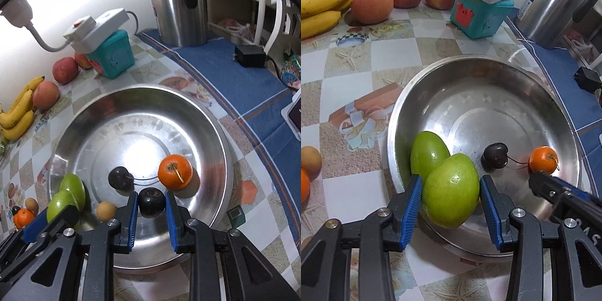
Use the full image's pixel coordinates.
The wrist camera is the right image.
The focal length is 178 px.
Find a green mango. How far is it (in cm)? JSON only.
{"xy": [428, 154], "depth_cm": 14.6}
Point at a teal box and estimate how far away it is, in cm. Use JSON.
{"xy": [480, 12], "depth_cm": 22.3}
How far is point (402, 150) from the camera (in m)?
0.150
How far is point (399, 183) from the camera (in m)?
0.129
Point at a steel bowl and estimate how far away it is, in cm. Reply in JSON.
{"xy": [555, 108], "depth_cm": 21.6}
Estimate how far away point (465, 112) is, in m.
0.209
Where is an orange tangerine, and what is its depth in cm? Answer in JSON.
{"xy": [543, 160], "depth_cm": 17.9}
